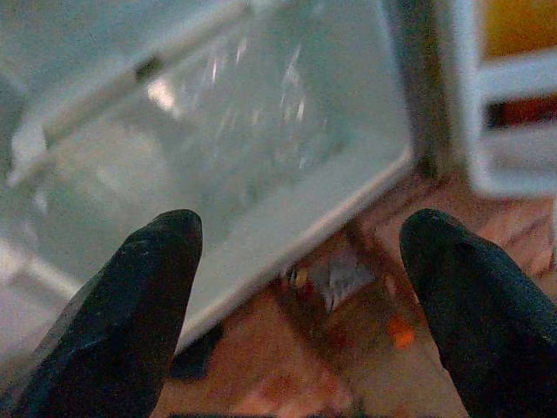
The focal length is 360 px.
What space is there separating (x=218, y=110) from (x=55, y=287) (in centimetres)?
24.8

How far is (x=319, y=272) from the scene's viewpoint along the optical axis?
26.91 inches

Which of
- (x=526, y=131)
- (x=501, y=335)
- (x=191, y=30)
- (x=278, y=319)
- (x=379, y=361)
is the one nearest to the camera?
(x=501, y=335)

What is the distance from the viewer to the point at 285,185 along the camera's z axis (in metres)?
0.50

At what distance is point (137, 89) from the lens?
0.35 meters

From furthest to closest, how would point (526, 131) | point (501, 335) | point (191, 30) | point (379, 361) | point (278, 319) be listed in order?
point (379, 361), point (278, 319), point (191, 30), point (526, 131), point (501, 335)

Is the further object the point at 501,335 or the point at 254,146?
the point at 254,146

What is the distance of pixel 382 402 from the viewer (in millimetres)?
491

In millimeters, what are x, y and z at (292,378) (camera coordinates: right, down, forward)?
(17, 196, 407)

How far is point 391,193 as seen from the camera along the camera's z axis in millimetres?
478

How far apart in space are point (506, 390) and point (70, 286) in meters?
0.38

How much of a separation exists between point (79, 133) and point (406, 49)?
13.29 inches

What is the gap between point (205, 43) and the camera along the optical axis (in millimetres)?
357

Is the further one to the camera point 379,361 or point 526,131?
point 379,361

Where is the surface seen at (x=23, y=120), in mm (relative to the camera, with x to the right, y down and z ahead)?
(-242, -84, 333)

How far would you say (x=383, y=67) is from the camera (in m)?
0.38

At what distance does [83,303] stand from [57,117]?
332 millimetres

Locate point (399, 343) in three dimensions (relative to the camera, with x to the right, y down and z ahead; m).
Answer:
(0.183, 0.203, 0.529)

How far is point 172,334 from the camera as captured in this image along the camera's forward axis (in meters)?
0.08

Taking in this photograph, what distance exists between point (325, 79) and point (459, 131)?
0.20 metres

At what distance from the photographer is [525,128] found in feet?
0.90

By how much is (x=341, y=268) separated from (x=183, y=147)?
0.39 m
